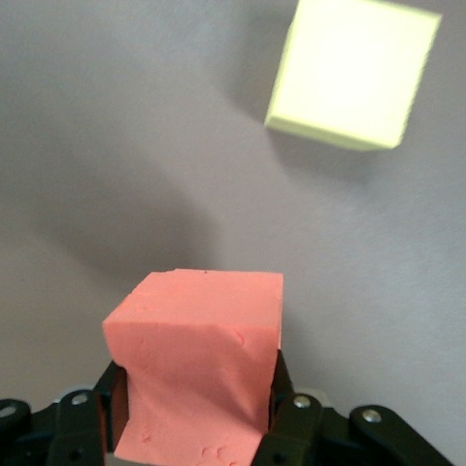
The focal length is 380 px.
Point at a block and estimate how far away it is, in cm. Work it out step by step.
Position in the image: (353, 57)
Edges: (283, 52), (417, 87)
Size in pixels = √((417 − 283)² + (87 − 52)²) = 138 px
True size ≈ 6.5 cm
Distance from the camera = focal length × true size / size in pixels = 380 × 6.5 / 138 = 17.9 cm
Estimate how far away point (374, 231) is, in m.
0.251
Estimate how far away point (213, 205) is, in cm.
25.1
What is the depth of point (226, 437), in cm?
13.0
